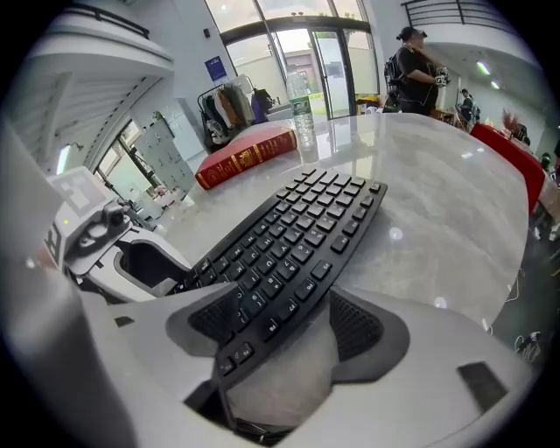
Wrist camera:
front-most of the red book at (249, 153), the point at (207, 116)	red book at (249, 153)
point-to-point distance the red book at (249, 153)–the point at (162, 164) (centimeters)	343.0
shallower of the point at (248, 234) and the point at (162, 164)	point at (248, 234)
